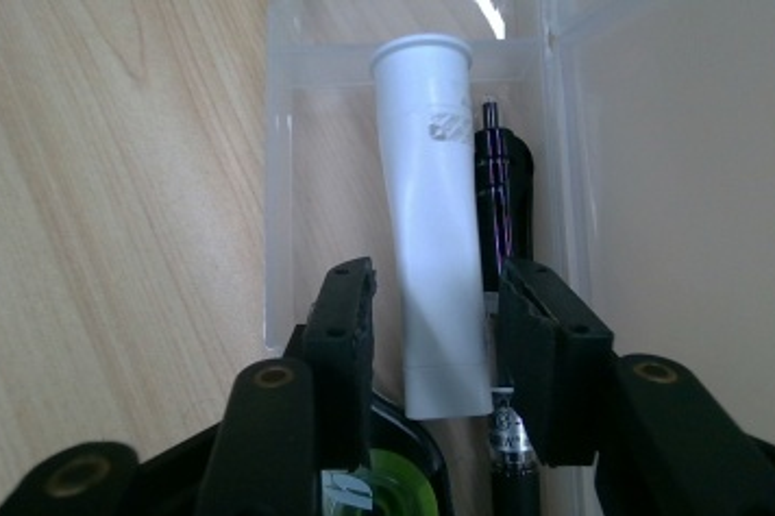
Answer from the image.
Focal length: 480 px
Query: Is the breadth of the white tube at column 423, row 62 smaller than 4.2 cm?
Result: yes
